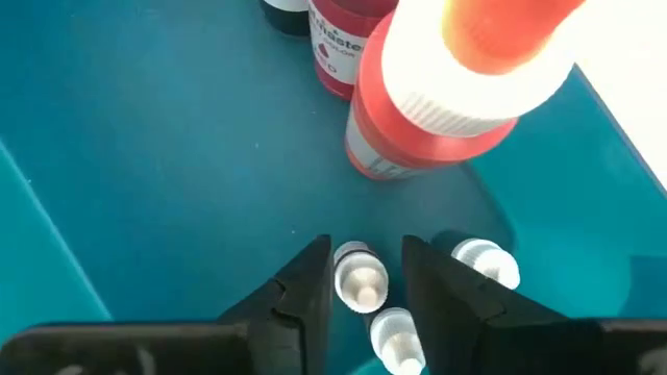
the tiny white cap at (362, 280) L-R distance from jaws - Left 2 millimeters.
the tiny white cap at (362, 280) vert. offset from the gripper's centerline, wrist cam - Down 9 millimeters.
